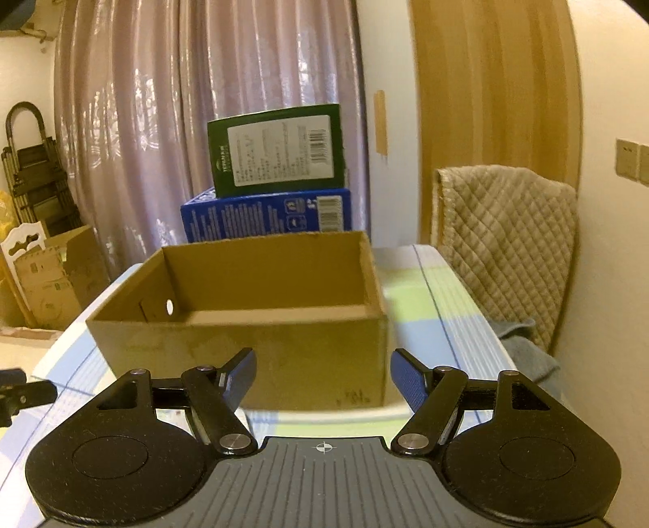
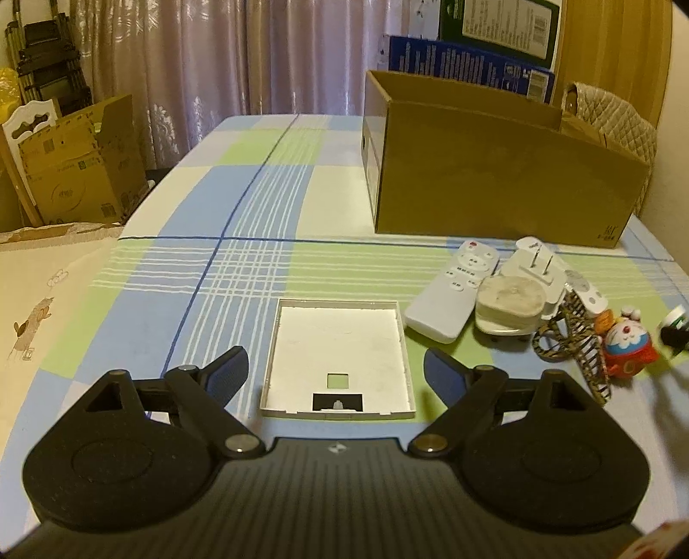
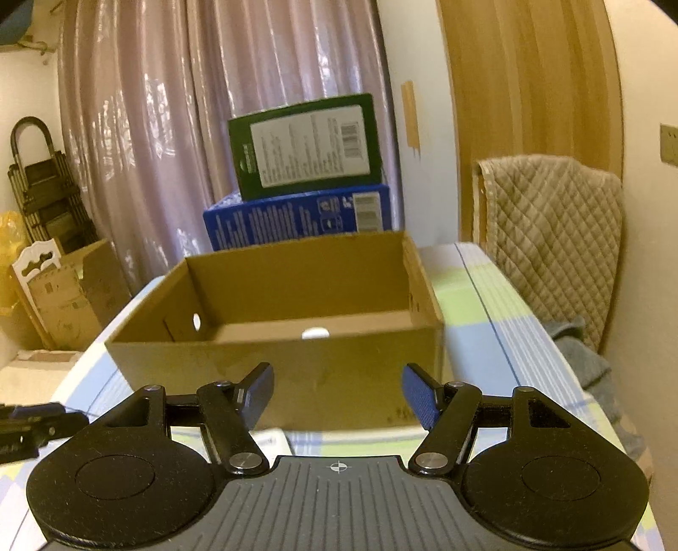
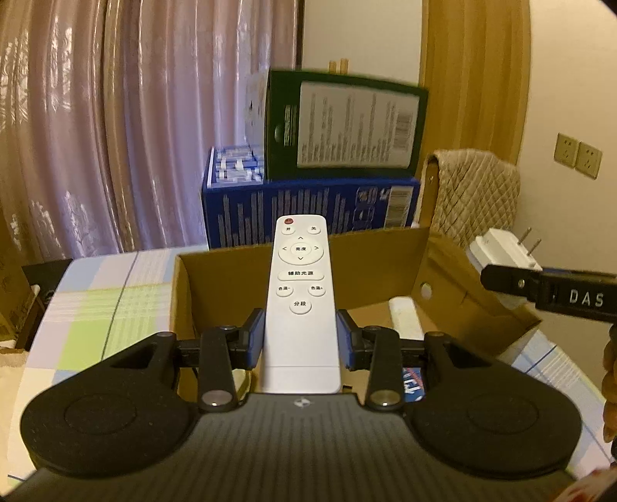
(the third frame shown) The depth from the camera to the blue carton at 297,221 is 44.3 cm.
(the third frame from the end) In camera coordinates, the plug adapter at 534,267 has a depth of 23.1 cm.
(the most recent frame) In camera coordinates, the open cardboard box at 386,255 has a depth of 37.6 cm.
